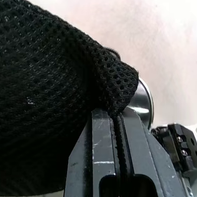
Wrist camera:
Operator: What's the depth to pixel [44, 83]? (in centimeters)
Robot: 8.9cm.
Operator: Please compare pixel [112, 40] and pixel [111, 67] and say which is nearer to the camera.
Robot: Pixel [111, 67].
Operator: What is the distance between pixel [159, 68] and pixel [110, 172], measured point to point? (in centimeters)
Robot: 25.3cm.
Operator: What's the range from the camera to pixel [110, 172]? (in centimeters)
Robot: 6.0cm.
